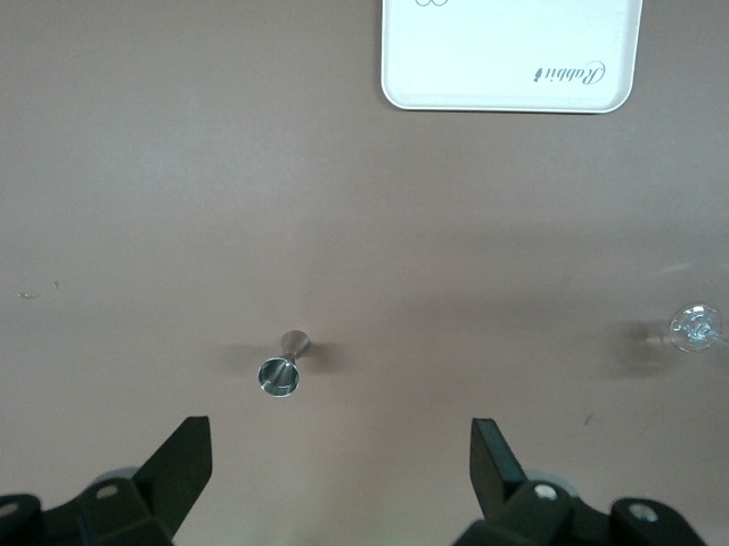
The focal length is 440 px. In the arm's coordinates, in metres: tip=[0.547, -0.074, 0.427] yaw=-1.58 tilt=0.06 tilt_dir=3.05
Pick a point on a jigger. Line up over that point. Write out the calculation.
Jigger: at (277, 374)
Spot straight below the gripper: (362, 275)
Gap right in the image ≈ -0.097 m
Gap up in the image ≈ -0.099 m
Image right, in the arm's axes = (cos(yaw), sin(yaw)) = (cos(-1.58), sin(-1.58)) = (-0.009, -1.000)
Image up, in the arm's axes = (-sin(yaw), cos(yaw)) = (1.000, -0.009)
Move = gap right * image right + gap up * image up = -0.097 * (-0.009, -1.000) + (-0.099) * (1.000, -0.009) = (-0.098, 0.098) m
Goal = tip + move = (0.547, -0.074) + (-0.098, 0.098) = (0.449, 0.024) m
Distance to move = sqrt((-0.098)^2 + 0.098^2) = 0.139 m
Lined up before the move (within 0.02 m)? 0.139 >= 0.02, so no
